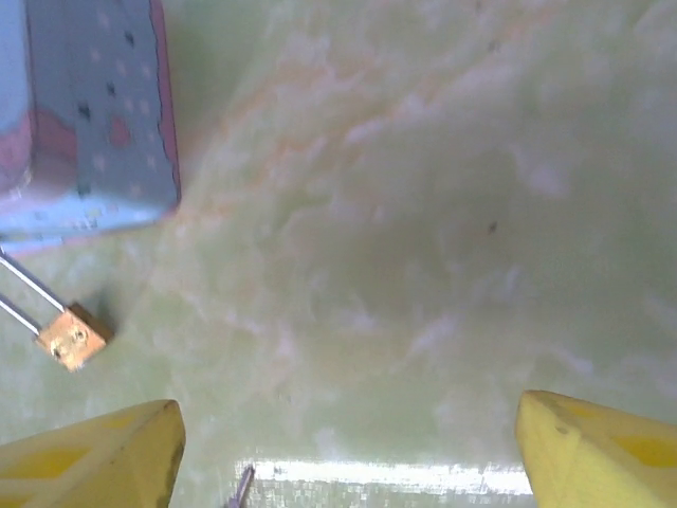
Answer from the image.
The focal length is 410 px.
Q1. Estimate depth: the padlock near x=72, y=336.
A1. around 19.8 cm

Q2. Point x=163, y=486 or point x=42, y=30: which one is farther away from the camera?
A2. point x=42, y=30

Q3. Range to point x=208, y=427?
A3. around 19.1 cm

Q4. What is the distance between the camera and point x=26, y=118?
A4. around 13.5 cm

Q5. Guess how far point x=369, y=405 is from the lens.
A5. around 16.9 cm

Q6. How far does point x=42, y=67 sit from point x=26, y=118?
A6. around 2.1 cm

